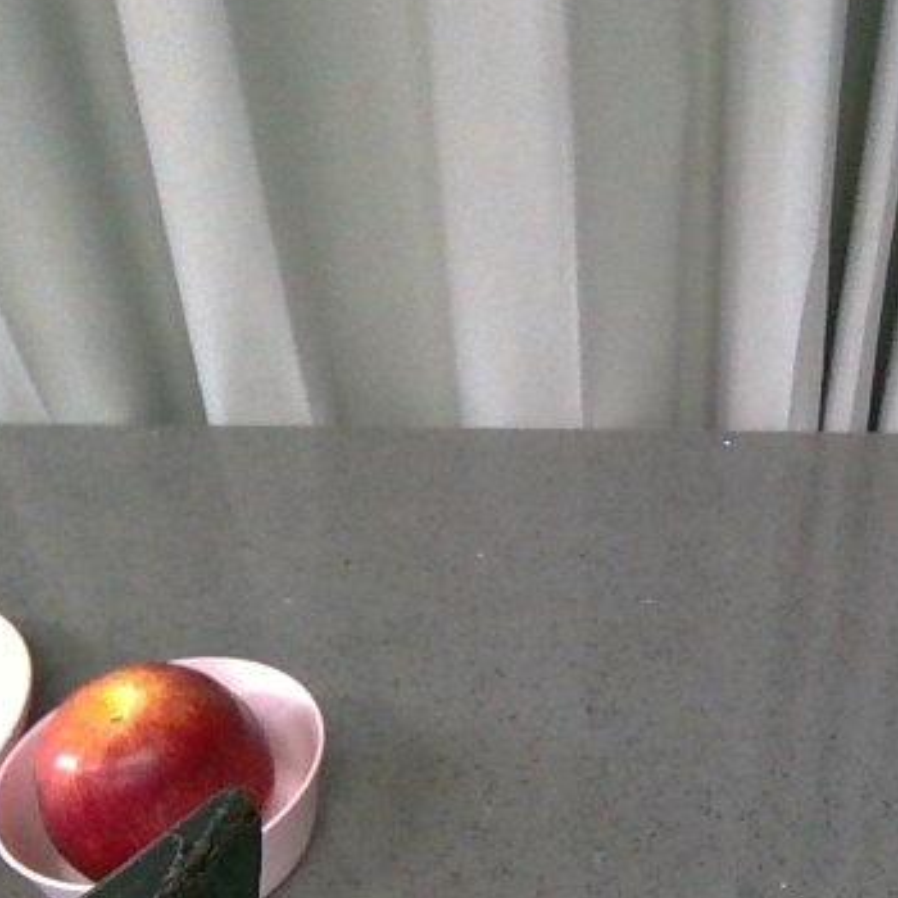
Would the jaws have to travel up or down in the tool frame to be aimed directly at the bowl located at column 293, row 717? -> down
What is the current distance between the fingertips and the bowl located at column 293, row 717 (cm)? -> about 34 centimeters
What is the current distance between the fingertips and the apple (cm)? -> about 29 centimeters
